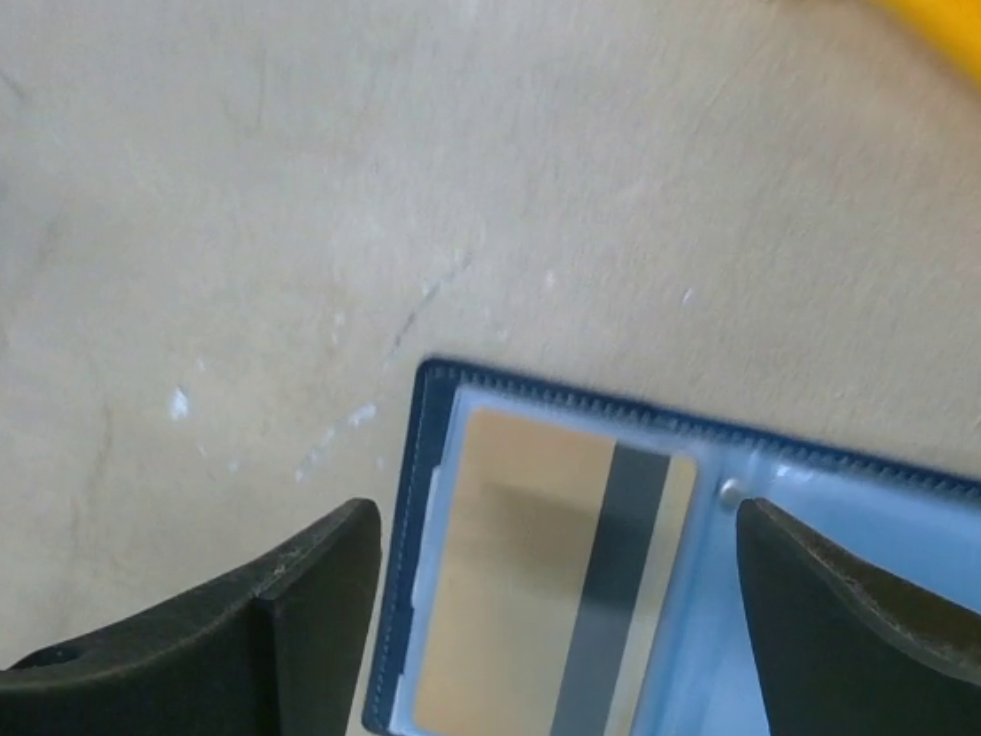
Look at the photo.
**Question:** depth from camera for the card holder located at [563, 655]
**Answer:** About 193 mm.

